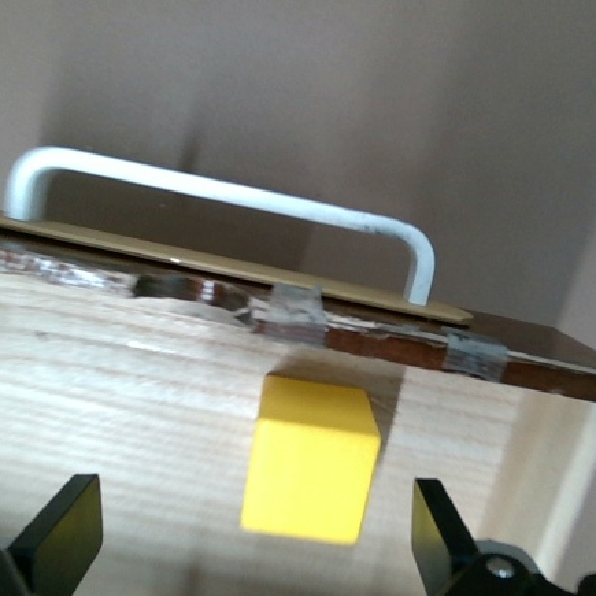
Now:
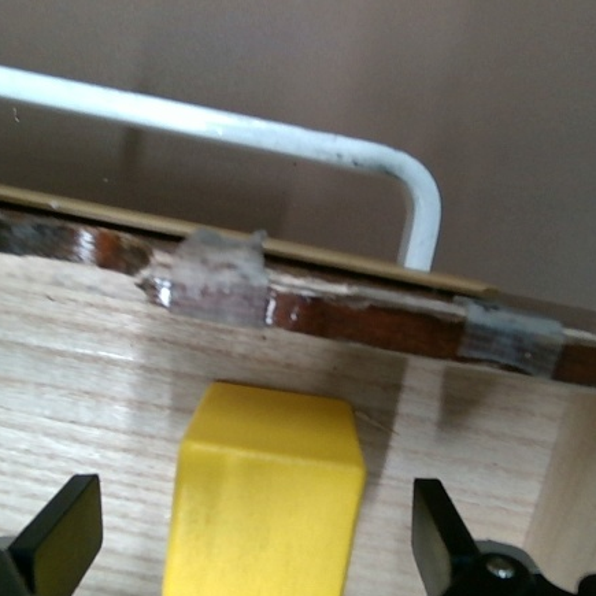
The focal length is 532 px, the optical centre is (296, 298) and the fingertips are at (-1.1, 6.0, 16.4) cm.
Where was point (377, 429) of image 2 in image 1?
[385, 410]
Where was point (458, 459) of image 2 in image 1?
[443, 433]
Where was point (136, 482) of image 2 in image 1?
[207, 448]
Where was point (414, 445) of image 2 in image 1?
[411, 422]
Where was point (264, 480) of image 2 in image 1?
[313, 446]
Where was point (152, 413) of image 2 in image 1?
[221, 397]
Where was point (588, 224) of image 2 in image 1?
[553, 244]
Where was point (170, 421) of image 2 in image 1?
[234, 403]
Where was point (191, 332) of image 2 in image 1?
[251, 339]
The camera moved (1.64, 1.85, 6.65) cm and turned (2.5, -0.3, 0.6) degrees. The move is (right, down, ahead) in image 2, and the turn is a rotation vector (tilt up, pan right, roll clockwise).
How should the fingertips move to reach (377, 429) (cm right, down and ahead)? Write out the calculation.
In image 1: (385, 410)
Lens distortion: small
Without the rotation = (385, 410) rotated by (-2.5, 0.3, -0.6) degrees = (390, 434)
Shift in x = 390 - 377 = 13 px
Pixels from centre = 390 - 296 = 94 px
Depth = (focal length * move right - pixels from centre * move ahead) / shift = (532 * 1.64 - 94 * 6.65) / 13 = (872.48 - 625.1) / 13 = 247.38 / 13 = 19.0 cm
Right of the camera = (x - centre x) * depth / focal length = (377 - 296) * 19.0 / 532 = 2.9 cm
Down from the camera = (y - centre y) * depth / focal length = (429 - 298) * 19.0 / 532 = 4.7 cm
From the fingertips = (right, down, depth) - fingertips = (2.9, 4.7, 19.0) - (-1.1, 6.0, 16.4) = (4.0, -1.3, 2.6) cm
Between the fingers? no
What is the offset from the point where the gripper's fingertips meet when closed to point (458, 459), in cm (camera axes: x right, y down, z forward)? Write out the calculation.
In image 1: (443, 433)
Lens distortion: small
Without the rotation = (443, 433) rotated by (-2.5, 0.3, -0.6) degrees = (449, 457)
Shift in x = 449 - 458 = -9 px, too small to triangulate
Depth: about 18.6 cm
Right of the camera = (x - centre x) * depth / focal length = (458 - 296) * 18.6 / 532 = 5.7 cm
Down from the camera = (y - centre y) * depth / focal length = (459 - 298) * 18.6 / 532 = 5.6 cm
From the fingertips = (right, down, depth) - fingertips = (5.7, 5.6, 18.6) - (-1.1, 6.0, 16.4) = (6.8, -0.4, 2.2) cm
Between the fingers? no
